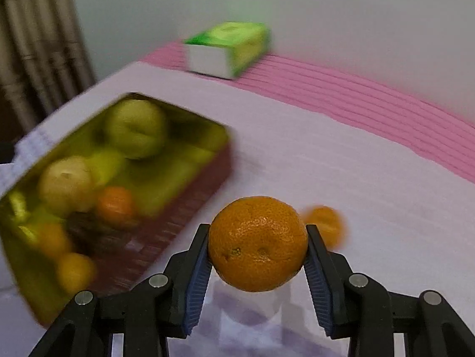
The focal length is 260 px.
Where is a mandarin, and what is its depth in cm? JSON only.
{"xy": [258, 244], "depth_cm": 9.4}
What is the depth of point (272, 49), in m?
0.464
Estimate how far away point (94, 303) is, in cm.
6.1
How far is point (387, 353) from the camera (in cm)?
4.5
